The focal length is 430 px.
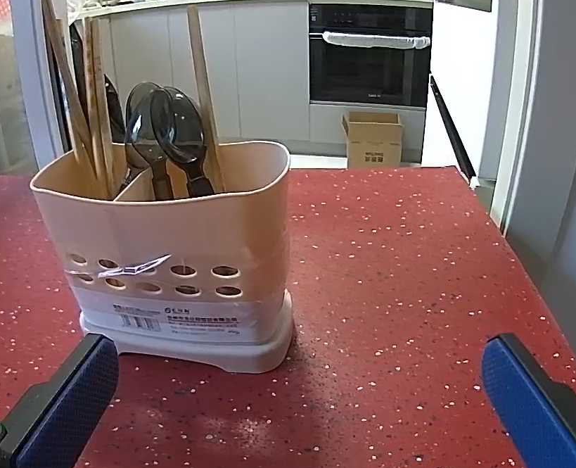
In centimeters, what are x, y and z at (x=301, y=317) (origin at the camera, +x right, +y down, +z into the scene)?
(1.0, 6.3, 32.4)

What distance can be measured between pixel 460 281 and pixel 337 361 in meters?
0.14

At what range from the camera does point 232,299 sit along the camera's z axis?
248 millimetres

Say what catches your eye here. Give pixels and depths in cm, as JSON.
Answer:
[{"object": "oven", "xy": [370, 53], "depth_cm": 173.7}, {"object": "barcode label", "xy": [171, 319], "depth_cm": 26.1}]

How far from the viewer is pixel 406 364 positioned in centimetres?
27.7

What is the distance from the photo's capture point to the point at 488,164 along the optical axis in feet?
1.83

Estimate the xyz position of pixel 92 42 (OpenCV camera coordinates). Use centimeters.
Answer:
(-14.6, -14.0, 27.6)

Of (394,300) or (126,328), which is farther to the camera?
(394,300)

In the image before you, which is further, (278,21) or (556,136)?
(278,21)

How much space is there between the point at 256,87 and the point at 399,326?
5.957 feet

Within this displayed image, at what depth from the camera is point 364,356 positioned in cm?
28.6

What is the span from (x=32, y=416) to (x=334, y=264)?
32.3 cm

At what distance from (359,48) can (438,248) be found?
1582 mm

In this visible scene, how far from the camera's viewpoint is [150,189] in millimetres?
258

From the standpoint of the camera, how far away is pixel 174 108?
0.25m

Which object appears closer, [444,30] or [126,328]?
[126,328]

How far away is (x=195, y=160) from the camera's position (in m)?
0.26

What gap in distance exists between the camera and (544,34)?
0.32 meters
